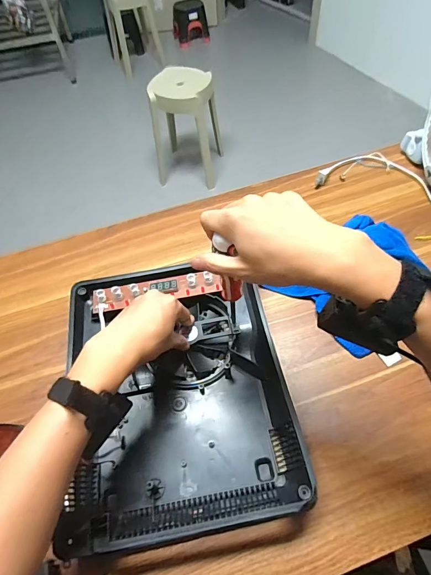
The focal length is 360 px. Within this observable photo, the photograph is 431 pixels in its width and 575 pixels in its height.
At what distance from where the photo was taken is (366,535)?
39.3 cm

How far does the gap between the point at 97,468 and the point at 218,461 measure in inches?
5.66

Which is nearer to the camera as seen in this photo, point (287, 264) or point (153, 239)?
point (287, 264)

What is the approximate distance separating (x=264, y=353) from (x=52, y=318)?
0.346 metres

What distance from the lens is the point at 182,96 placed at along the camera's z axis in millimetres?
1544

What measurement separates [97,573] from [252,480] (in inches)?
7.51

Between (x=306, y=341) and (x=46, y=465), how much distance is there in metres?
0.358

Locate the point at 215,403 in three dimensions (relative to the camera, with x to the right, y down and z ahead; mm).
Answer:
(0, 149, 467)

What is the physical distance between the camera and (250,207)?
0.322 m

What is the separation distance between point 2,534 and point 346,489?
1.136ft

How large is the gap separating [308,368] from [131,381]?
24.1 cm

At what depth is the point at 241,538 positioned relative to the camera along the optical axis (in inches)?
15.81

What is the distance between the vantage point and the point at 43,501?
0.926 ft

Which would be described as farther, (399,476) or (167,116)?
(167,116)

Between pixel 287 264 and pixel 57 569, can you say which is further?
pixel 57 569

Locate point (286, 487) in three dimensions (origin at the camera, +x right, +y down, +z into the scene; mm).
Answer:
(79, 222, 405)

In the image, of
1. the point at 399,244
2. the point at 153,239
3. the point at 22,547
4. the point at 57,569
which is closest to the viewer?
the point at 22,547

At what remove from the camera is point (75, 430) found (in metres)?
0.314

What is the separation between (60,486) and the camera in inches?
11.68

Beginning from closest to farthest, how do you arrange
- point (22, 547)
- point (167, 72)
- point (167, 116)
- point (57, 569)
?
point (22, 547), point (57, 569), point (167, 72), point (167, 116)

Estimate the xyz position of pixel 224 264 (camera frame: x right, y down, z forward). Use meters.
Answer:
(0.008, -0.021, 0.341)

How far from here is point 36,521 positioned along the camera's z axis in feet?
0.903

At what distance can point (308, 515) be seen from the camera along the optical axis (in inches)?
16.10
